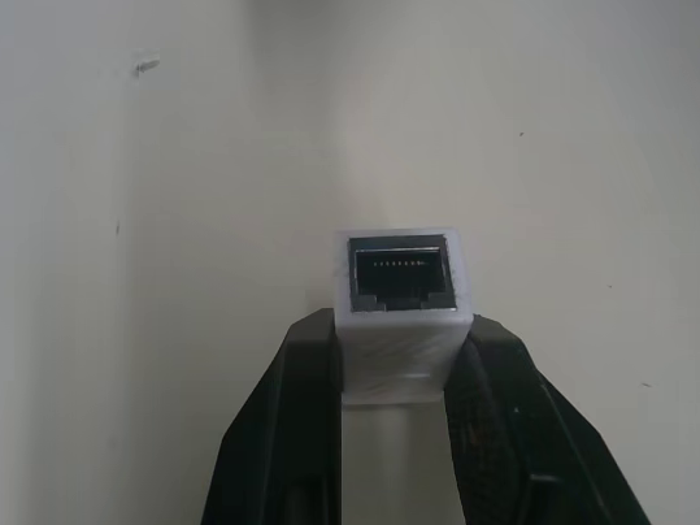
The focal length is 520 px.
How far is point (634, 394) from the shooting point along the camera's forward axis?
10.0 centimetres

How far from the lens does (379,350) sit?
0.270 feet

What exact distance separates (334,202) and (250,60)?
0.049 m

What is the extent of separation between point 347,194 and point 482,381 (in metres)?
0.065

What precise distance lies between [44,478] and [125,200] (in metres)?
0.061

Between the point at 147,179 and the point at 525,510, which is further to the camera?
the point at 147,179

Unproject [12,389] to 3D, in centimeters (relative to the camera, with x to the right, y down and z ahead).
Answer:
(-6.8, 2.5, 10.0)

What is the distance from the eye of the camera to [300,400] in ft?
0.219

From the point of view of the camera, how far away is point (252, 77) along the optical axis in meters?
0.136

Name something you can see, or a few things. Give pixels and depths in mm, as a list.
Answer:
- white coupler (400, 313): 77 mm

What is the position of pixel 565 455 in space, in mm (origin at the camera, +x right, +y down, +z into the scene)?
(26, 23, 61)

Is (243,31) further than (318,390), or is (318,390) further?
(243,31)

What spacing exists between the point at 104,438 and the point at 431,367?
64 millimetres

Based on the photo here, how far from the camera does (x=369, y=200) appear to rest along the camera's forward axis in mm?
123

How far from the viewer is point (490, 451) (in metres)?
0.068

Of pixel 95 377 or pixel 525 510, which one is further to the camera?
pixel 95 377

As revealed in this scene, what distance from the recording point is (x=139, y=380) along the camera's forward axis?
0.333 feet

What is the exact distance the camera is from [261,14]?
0.473ft
